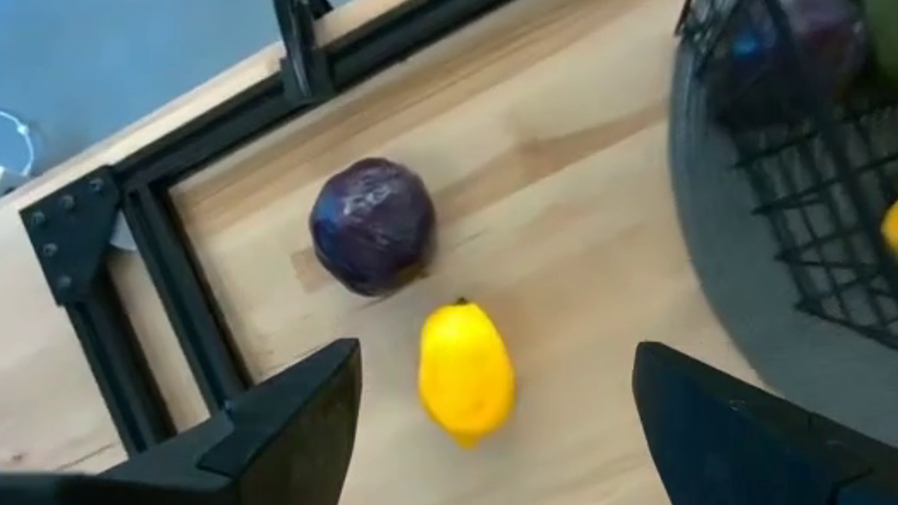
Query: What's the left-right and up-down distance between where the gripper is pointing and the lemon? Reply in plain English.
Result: 0.7 cm to the left and 7.8 cm down, roughly.
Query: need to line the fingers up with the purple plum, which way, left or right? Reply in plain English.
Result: Left, as far as I can tell.
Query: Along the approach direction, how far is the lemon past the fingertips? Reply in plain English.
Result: 13.5 cm.
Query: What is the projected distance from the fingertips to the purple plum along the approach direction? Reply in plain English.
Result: That'd be 15.4 cm.
